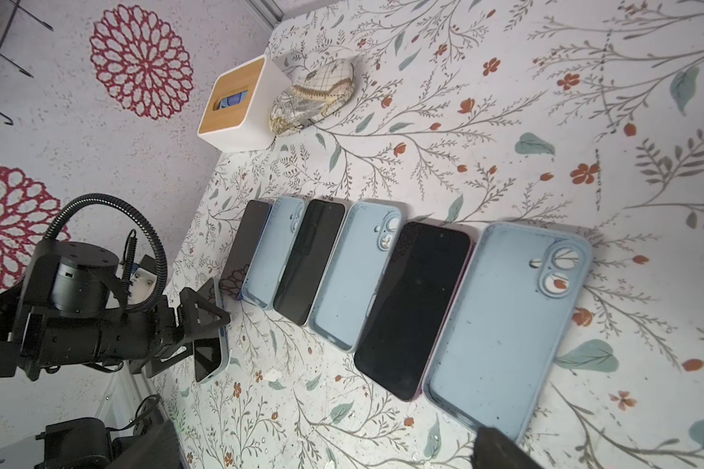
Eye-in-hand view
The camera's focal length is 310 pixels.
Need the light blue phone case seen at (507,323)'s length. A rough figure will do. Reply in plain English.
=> Tip to tip, the light blue phone case seen at (507,323) measures about 15 centimetres.
